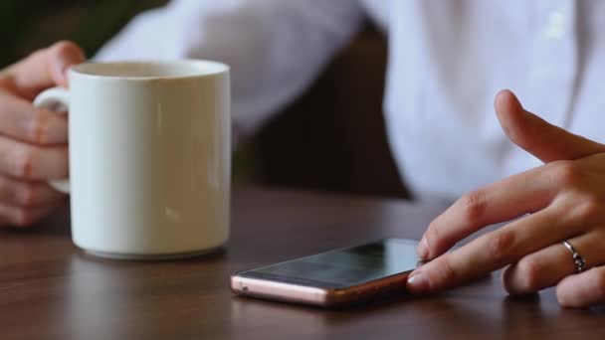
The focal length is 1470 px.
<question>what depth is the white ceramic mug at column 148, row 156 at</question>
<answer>72.9 cm</answer>
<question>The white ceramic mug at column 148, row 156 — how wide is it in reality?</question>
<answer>9.1 cm</answer>
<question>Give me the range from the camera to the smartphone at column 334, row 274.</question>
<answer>67.6 cm</answer>
